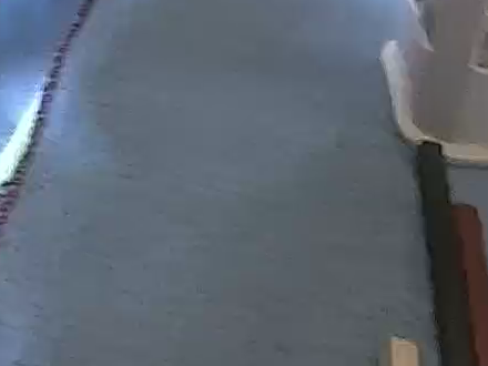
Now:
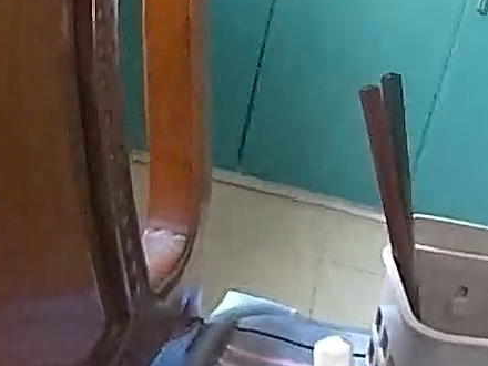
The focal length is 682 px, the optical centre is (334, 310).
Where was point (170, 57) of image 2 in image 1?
out of view
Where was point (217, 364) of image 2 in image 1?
out of view
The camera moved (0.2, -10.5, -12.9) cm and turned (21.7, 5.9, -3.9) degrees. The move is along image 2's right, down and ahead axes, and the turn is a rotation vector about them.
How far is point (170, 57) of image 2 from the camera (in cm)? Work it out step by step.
In image 1: out of view, so can't triangulate
Depth ≈ 33.3 cm
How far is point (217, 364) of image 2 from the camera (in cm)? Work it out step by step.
In image 1: out of view, so can't triangulate
Depth ≈ 41.8 cm
